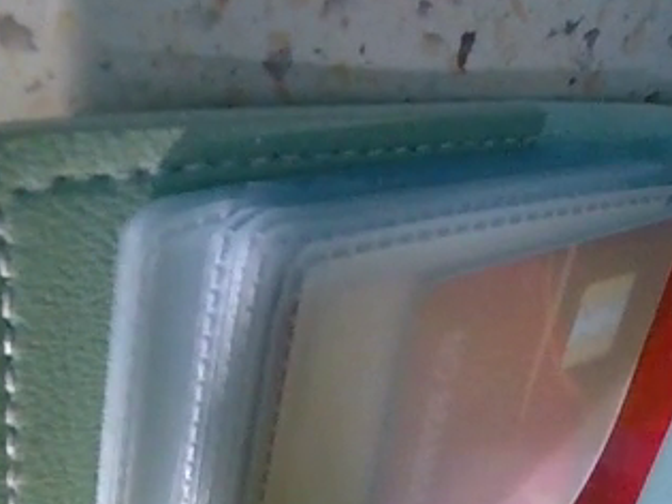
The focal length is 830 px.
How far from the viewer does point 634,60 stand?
95 mm

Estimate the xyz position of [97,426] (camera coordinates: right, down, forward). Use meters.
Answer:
(-0.019, 0.014, 0.066)

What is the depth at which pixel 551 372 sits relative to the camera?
0.093 m

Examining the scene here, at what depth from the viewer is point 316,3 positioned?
67 millimetres

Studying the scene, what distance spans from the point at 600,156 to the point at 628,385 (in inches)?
1.40

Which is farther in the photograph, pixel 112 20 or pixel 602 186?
pixel 602 186

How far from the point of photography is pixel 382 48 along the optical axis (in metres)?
0.073

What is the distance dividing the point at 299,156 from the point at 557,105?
1.31 inches

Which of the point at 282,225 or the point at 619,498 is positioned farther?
the point at 619,498

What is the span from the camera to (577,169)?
0.084 meters

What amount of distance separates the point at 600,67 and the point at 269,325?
0.052 meters

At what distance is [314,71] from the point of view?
2.77 inches

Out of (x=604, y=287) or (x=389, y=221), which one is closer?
(x=389, y=221)

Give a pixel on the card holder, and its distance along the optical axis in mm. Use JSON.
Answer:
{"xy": [33, 466], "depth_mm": 63}

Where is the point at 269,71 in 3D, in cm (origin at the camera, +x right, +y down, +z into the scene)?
(-0.5, -1.4, 6.8)

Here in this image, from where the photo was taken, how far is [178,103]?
0.211 ft

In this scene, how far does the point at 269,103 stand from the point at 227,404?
0.081 ft

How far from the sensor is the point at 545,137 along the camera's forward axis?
0.284 feet
